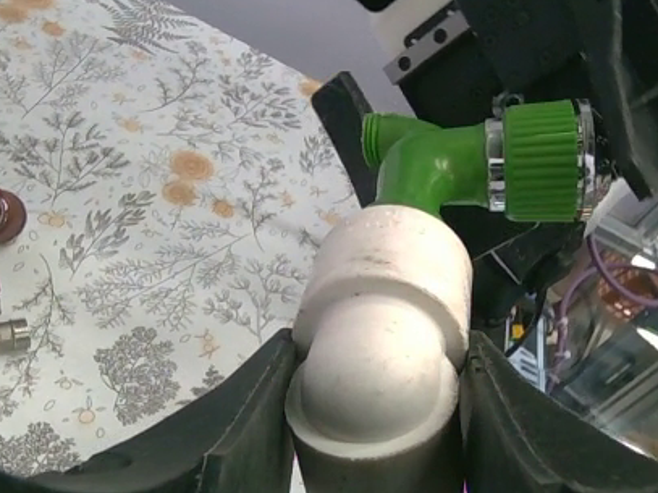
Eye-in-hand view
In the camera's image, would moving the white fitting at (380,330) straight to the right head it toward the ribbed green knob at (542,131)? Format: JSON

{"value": "yes"}

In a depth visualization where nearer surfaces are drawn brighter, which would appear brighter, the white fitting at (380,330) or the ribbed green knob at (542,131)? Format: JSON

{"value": "the white fitting"}

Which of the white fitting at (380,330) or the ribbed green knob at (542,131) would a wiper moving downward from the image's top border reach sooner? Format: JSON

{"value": "the ribbed green knob"}

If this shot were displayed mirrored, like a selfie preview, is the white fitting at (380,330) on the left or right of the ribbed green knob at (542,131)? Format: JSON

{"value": "right"}

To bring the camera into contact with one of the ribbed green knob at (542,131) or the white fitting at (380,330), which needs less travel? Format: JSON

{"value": "the white fitting"}

